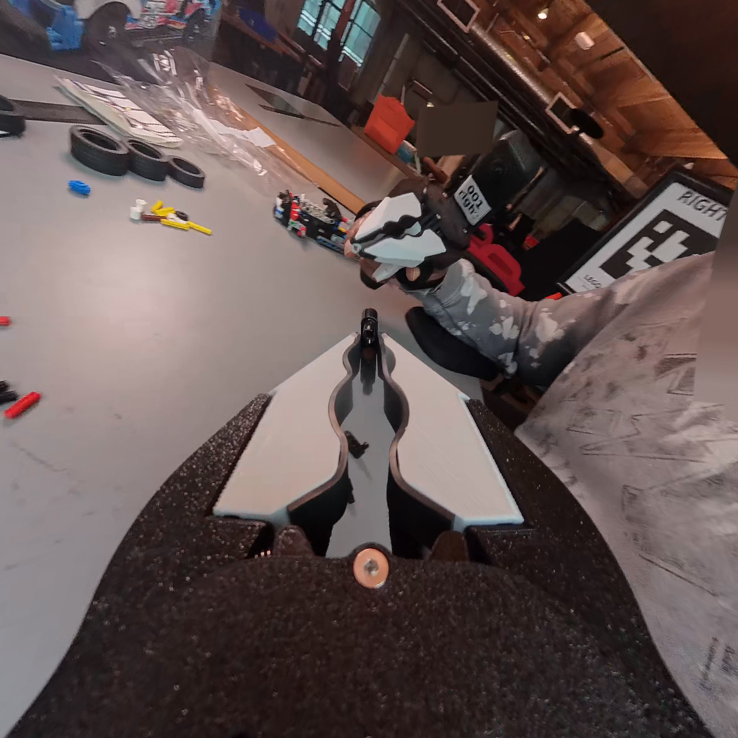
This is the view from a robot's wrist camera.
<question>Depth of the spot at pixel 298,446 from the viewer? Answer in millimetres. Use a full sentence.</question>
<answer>The camera depth at the spot at pixel 298,446 is 79 millimetres.</answer>
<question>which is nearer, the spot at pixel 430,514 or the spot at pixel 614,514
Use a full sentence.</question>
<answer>Of the spot at pixel 430,514 and the spot at pixel 614,514, the camera is closer to the spot at pixel 430,514.</answer>
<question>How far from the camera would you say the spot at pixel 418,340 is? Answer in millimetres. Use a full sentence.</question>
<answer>From the lens, the spot at pixel 418,340 is about 444 millimetres away.</answer>
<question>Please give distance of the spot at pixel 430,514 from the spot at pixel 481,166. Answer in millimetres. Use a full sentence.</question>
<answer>The Euclidean distance from the spot at pixel 430,514 to the spot at pixel 481,166 measures 329 millimetres.</answer>
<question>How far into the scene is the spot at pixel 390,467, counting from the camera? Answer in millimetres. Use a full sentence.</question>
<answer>The camera is separated from the spot at pixel 390,467 by 75 millimetres.</answer>
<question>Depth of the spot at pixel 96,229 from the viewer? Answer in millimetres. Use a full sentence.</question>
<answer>In this image, the depth of the spot at pixel 96,229 is roughly 254 millimetres.</answer>
